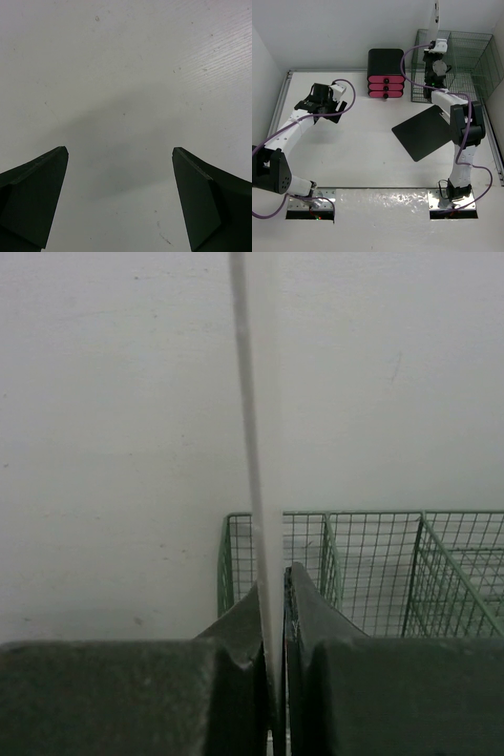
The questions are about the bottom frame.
Check if the surface at (240, 574) is closer to camera than the surface at (100, 344). Answer: Nope.
How far from the camera would you say the surface at (417, 424) is? Tell me briefly. Answer: I'd estimate 332 mm.
What's the depth of the surface at (441, 375) in this frame? Tell me briefly. Answer: It's 316 mm away.
